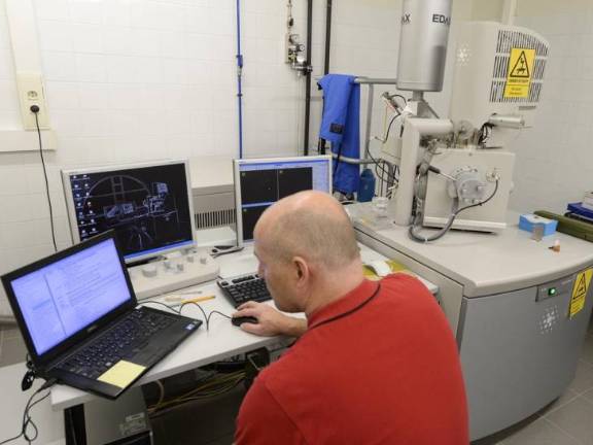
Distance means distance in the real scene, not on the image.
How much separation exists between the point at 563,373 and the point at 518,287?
0.74m

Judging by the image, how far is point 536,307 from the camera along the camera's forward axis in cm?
179

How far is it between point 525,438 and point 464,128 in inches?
57.5

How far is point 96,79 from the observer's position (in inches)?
110

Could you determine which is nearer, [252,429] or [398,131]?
[252,429]

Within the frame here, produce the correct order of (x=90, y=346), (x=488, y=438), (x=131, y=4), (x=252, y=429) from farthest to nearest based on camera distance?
(x=131, y=4) > (x=488, y=438) > (x=90, y=346) > (x=252, y=429)

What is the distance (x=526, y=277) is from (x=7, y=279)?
66.3 inches

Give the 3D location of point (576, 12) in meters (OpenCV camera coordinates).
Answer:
(1.98, -1.48, 3.08)

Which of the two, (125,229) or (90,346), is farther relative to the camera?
(125,229)

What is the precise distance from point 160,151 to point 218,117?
46cm

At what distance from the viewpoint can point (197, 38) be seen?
2983 millimetres

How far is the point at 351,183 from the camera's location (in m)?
3.10

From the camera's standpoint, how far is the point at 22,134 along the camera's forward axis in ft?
8.72

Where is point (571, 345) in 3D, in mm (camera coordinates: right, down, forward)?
(1297, 580, 2047)

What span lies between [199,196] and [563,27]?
2900 millimetres

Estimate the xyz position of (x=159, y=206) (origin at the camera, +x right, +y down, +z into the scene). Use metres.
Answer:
(-0.51, -0.06, 1.75)

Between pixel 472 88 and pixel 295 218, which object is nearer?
pixel 295 218

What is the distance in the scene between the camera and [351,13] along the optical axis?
342 centimetres

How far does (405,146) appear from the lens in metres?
2.01

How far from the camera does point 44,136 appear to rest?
272 centimetres

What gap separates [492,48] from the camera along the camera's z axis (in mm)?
1826

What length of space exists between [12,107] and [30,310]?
1.85m

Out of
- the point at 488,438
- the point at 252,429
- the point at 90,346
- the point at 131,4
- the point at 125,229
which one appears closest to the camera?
the point at 252,429
